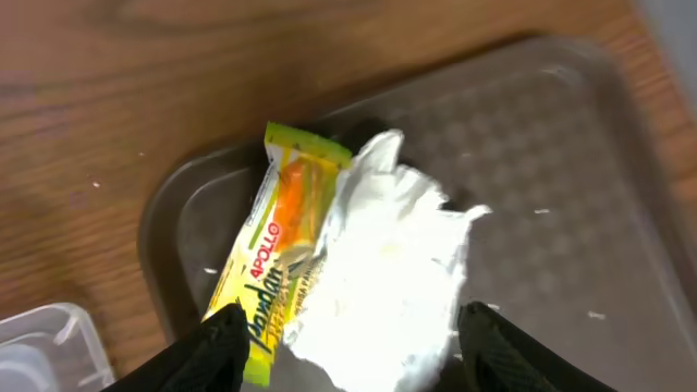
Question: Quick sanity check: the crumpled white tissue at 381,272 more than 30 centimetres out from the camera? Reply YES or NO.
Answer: NO

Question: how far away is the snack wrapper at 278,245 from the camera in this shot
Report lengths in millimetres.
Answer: 193 millimetres

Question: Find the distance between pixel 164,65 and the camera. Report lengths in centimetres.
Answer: 22 centimetres

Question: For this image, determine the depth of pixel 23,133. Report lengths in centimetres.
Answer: 21 centimetres

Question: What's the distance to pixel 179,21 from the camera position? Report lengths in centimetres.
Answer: 22 centimetres

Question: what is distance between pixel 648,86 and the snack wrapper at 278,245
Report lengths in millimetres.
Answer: 262 millimetres

